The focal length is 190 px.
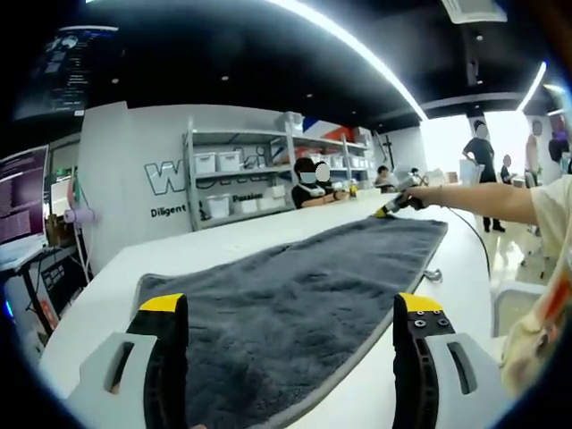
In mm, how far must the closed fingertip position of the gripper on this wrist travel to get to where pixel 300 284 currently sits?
139

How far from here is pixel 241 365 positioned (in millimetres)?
114

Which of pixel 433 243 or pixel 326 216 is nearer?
pixel 433 243

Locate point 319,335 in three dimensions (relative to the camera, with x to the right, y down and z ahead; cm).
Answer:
(2.7, 11.0, 14.6)

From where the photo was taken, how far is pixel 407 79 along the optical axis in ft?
8.527

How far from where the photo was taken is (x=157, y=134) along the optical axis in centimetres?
209.2

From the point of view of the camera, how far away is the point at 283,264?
34.6 centimetres

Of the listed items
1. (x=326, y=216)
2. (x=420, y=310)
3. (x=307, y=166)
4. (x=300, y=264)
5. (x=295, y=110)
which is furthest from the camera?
(x=295, y=110)

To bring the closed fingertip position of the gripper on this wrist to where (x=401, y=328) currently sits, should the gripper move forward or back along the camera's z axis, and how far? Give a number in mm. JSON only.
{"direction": "back", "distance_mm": 54}

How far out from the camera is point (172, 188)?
2298mm

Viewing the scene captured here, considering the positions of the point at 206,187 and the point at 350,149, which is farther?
the point at 350,149

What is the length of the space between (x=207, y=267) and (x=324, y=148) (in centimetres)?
414.4

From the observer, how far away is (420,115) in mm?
3629

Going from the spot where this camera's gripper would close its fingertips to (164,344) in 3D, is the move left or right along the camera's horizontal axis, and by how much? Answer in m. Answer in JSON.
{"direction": "left", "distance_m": 0.055}

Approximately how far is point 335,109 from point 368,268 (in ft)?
14.482

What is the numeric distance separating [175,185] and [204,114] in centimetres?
124.2

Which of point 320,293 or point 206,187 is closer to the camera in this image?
point 320,293

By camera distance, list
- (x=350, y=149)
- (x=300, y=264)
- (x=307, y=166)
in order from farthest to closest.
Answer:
(x=350, y=149) > (x=307, y=166) > (x=300, y=264)

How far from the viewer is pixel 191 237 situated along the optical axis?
2.727ft

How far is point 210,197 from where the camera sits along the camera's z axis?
222.0cm

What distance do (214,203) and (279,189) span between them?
98.9 cm

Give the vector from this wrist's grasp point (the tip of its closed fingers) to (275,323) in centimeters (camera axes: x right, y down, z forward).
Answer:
(-1.2, 6.3, 4.8)

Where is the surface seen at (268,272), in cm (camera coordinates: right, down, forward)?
(-3.6, 10.0, 31.7)

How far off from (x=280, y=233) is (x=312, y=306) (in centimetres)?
46.2

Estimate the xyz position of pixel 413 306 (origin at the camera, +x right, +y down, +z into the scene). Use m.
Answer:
(0.068, 0.050, 0.078)

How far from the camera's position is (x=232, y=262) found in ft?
1.251

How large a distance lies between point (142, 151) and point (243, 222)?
2192mm
